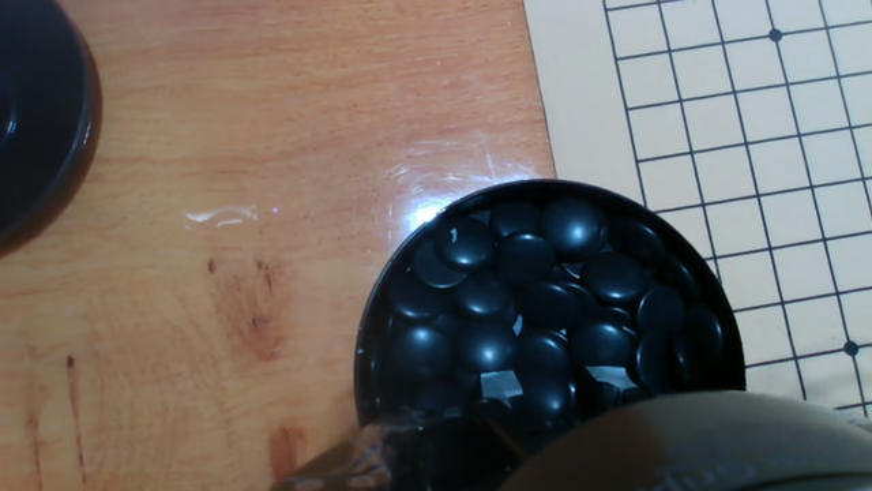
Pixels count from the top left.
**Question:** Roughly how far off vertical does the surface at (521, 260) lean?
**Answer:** 80 deg.

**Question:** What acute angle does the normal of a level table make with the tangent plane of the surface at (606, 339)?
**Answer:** 78 deg.

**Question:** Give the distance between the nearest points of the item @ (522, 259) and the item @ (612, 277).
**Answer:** 1.0 centimeters.

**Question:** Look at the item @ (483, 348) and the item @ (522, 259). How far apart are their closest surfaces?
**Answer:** 1.5 centimeters.

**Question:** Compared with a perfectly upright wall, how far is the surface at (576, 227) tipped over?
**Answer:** 80 deg.

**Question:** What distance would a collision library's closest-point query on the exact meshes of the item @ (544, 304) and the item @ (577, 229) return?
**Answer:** 1.0 centimeters.

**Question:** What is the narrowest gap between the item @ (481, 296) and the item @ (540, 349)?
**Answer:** 1.0 centimeters.

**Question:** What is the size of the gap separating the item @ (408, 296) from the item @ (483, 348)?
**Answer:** 1.0 centimeters.

